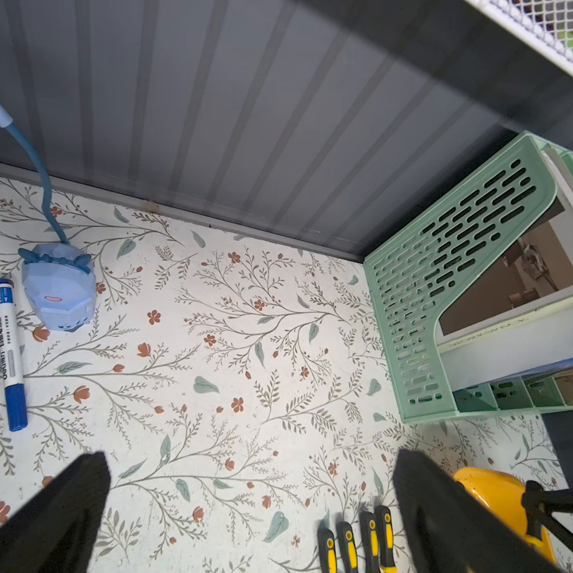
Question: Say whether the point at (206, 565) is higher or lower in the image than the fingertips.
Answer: Lower.

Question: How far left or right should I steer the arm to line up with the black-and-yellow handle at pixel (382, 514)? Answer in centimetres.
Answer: Right by 16.2 cm.

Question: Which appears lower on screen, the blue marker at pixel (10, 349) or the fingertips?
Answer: The fingertips.

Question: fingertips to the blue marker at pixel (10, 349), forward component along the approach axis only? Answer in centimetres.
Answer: Approximately 18.5 cm.

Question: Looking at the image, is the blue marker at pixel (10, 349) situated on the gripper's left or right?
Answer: Left.

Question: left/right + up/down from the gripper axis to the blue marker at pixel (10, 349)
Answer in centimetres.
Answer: Left by 22.4 cm, then down by 10.0 cm.

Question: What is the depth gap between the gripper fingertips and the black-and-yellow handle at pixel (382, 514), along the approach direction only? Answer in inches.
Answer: Approximately 6.4 in.

